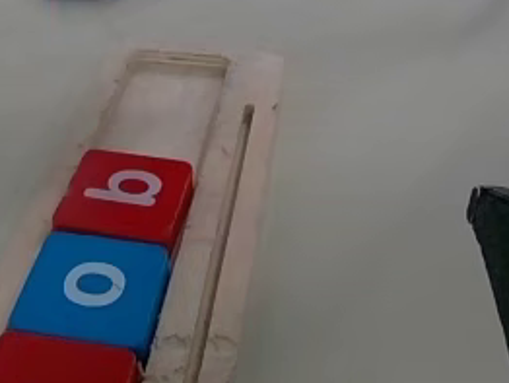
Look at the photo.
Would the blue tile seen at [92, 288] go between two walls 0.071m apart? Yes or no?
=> Yes
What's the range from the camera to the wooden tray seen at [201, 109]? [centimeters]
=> Around 26.0cm
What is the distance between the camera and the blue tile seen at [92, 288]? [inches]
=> Around 7.2in
